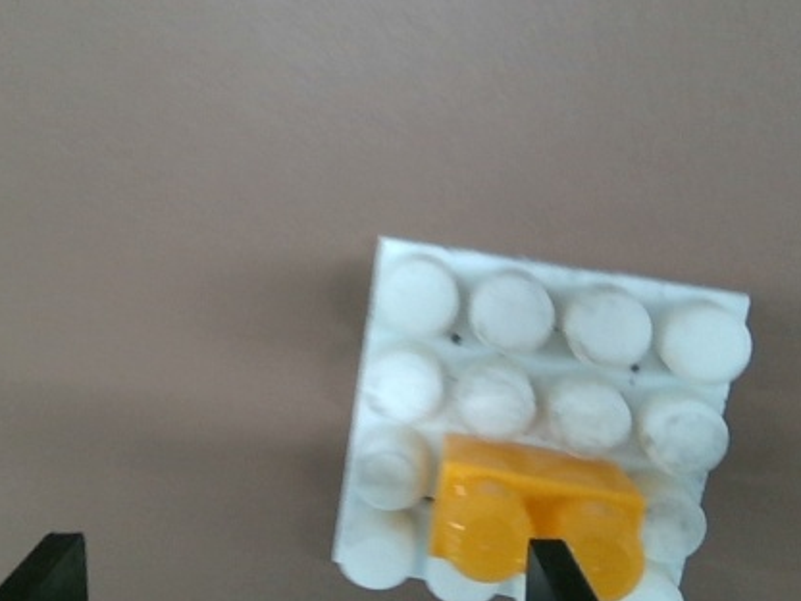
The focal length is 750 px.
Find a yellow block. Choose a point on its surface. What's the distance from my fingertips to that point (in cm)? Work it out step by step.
Where the fingertips would meet: pixel (309, 552), depth ≈ 16.4 cm
Yellow block: pixel (542, 519), depth ≈ 22.6 cm
Forward = object depth - fingertip depth = 22.6 - 16.4 = 6.2 cm
Right of the fingertips ≈ 6.7 cm
Down from the fingertips ≈ 1.3 cm
Straight-line distance = √(forward² + right² + down²) = √(6.2² + 6.7² + 1.3²) = 9.2 cm
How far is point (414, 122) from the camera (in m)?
0.259
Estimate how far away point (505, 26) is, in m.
0.249
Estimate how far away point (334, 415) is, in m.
0.284
